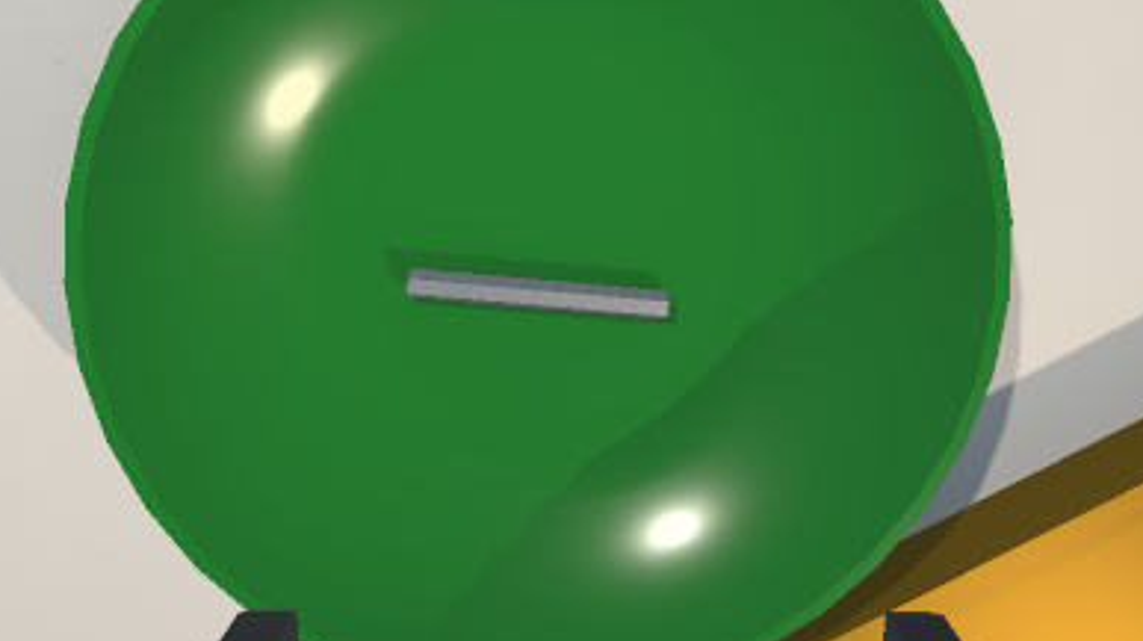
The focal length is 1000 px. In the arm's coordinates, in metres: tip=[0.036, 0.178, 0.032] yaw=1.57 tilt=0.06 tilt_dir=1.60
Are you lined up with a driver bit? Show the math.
Driver bit: at (539, 293)
Where the gripper would land: (563, 340)
Offset right in the image ≈ -0.006 m
Offset up in the image ≈ 0.013 m
Image right, in the arm's axes = (cos(yaw), sin(yaw)) = (cos(1.57), sin(1.57)) = (0.001, 1.000)
Image up, in the arm's axes = (-sin(yaw), cos(yaw)) = (-1.000, 0.001)
Move = offset right × image right + offset up × image up = -0.006 × (0.001, 1.000) + 0.013 × (-1.000, 0.001) = (-0.013, -0.006) m
New position = tip + move = (0.036, 0.178) + (-0.013, -0.006) = (0.023, 0.172) m
Distance to move = √((-0.013)² + (-0.006)²) = 0.014 m
Lined up (within 0.02 m)? 0.014 < 0.02, so yes
